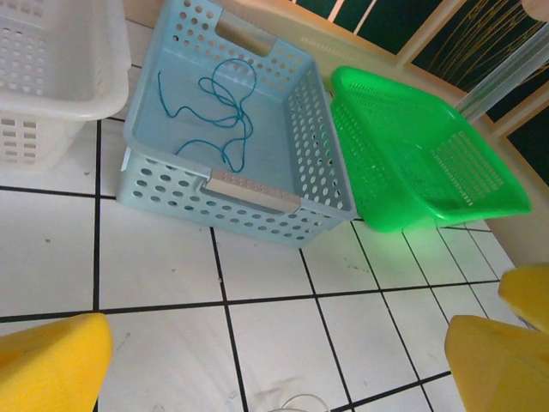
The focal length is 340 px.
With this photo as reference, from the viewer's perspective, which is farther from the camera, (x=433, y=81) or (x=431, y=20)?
(x=433, y=81)

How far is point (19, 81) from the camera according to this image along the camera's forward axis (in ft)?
0.998

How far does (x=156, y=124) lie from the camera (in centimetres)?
36.1

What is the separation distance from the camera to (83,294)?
0.778 feet

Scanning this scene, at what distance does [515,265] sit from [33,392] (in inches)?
32.17

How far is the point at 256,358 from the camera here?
0.274 meters

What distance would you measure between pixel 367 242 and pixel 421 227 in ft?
0.345

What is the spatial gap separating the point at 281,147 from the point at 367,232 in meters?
0.161

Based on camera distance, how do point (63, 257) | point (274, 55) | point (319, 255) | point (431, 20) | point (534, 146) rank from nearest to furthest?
point (63, 257)
point (319, 255)
point (274, 55)
point (431, 20)
point (534, 146)

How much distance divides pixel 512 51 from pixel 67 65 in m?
0.795

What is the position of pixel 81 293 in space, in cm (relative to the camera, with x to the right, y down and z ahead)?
(-13.5, 6.0, 23.7)

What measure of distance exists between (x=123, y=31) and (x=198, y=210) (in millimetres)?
152

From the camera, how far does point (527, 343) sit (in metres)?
0.073

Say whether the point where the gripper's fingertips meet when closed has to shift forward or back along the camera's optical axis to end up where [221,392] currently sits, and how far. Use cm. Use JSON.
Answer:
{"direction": "forward", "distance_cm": 15.2}

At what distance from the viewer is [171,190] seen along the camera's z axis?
0.899 ft

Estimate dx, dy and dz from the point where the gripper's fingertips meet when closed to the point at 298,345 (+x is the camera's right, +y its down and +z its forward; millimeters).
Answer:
(22, 88, 207)

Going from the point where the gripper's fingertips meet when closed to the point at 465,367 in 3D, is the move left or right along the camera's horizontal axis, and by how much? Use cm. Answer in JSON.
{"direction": "right", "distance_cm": 4.8}

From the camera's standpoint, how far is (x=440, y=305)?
438 mm

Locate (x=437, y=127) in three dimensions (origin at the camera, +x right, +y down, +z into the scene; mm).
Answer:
(329, -160, 671)

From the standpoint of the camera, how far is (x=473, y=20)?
59.7 cm

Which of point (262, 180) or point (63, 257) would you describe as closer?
point (63, 257)

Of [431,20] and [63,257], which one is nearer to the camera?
[63,257]

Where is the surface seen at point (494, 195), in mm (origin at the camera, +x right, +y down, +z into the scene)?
(399, -23, 605)

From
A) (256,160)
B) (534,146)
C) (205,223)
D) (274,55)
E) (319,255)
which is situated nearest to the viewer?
(205,223)

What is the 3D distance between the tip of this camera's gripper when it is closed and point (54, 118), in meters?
0.178

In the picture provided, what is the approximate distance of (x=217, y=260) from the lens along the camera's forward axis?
30.9 centimetres

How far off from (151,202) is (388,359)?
0.910ft
